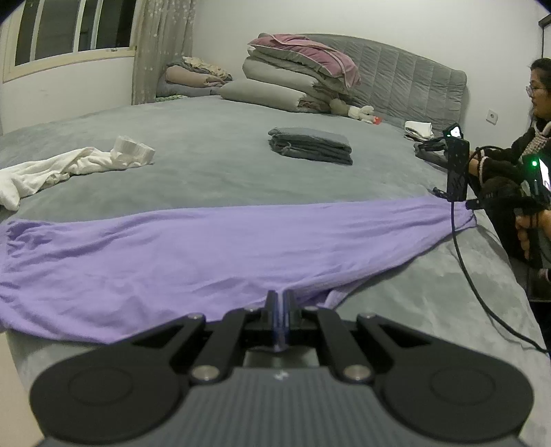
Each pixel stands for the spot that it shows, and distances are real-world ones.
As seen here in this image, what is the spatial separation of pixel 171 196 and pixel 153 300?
196 mm

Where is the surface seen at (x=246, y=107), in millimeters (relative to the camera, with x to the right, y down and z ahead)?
(-182, -675, 1217)

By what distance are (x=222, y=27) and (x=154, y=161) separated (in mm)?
2632

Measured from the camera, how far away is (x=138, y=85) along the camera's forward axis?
1.931 m

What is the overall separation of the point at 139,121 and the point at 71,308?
85.1 cm

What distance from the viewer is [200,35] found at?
6.963 feet

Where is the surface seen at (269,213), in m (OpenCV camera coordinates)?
(-0.014, -0.027, 0.298)

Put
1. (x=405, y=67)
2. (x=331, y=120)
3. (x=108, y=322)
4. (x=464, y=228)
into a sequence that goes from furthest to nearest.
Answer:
1. (x=405, y=67)
2. (x=331, y=120)
3. (x=464, y=228)
4. (x=108, y=322)

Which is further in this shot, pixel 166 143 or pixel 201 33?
pixel 201 33

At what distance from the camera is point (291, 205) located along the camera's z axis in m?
0.336

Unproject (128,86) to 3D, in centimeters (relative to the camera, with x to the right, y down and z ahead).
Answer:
(-153.9, -151.0, 191.3)

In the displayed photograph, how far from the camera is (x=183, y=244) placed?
8.41 inches

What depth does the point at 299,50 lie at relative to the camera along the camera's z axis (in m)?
1.248

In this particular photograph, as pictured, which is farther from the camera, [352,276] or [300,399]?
[352,276]

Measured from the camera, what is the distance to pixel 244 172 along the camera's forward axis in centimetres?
42.6

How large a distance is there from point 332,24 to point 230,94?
1.157 meters

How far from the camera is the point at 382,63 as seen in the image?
59.93 inches

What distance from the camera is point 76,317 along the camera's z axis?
0.119 m

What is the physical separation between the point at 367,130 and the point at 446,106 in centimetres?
92.0

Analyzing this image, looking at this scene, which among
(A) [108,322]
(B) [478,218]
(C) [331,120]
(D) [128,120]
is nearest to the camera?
(A) [108,322]

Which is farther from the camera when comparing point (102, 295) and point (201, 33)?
point (201, 33)

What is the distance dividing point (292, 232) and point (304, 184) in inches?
6.92

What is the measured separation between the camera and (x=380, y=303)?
19.6 cm
